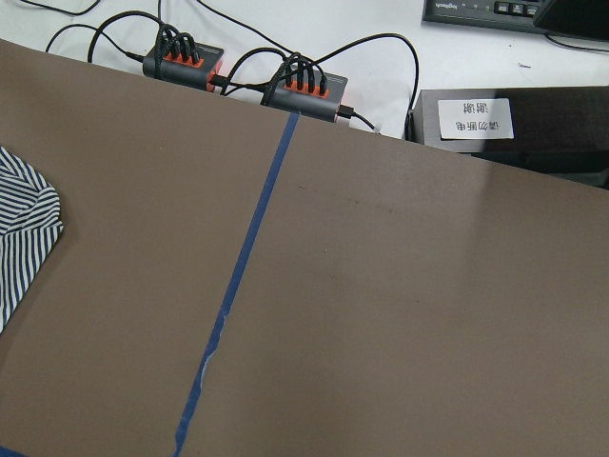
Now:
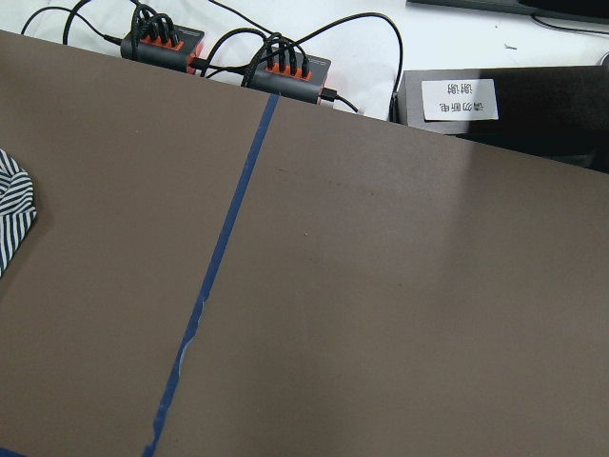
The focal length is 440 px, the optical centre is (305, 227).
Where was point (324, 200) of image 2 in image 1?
[342, 217]
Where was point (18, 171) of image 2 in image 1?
[45, 187]
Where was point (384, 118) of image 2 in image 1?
[401, 136]
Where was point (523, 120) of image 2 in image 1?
[538, 139]
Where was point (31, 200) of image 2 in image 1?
[58, 215]
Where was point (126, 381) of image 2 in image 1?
[148, 393]
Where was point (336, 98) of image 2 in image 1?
[353, 115]
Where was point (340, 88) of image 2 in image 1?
[356, 104]
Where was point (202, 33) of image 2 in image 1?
[221, 51]
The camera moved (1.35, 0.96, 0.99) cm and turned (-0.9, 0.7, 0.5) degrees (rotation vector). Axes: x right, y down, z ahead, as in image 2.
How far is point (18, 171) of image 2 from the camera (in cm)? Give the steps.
Same point in image 1: (45, 187)
Lens distortion: small
Without the rotation = (45, 187) rotated by (0.9, -0.7, -0.5) degrees = (37, 182)
Parallax in x = 37 − 18 = 19 px
Pixels from centre = 37 − 305 = -268 px
Depth = (focal length × move right − pixels from centre × move ahead) ÷ parallax = (440 × 1.35 − (-268) × 0.99) ÷ 19 = (594 − (-265.32)) ÷ 19 = 859.32 ÷ 19 = 45.2 cm
